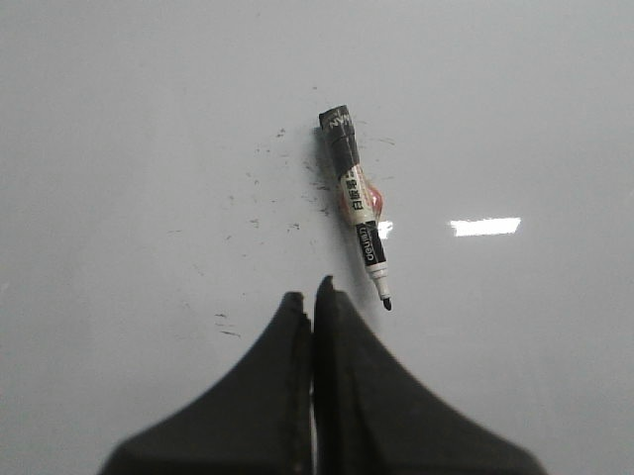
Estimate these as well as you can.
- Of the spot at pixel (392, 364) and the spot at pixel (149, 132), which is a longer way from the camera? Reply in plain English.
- Comparing how far the spot at pixel (392, 364) and the spot at pixel (149, 132) are from the camera, the farther is the spot at pixel (149, 132).
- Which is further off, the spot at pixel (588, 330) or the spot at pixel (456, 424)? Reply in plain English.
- Checking the spot at pixel (588, 330) against the spot at pixel (456, 424), the farther from the camera turns out to be the spot at pixel (588, 330).
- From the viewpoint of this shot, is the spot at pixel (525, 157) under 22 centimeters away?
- No
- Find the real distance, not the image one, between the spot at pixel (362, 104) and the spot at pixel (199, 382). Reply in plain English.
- The distance separating the spot at pixel (362, 104) and the spot at pixel (199, 382) is roughly 22.8 centimeters.
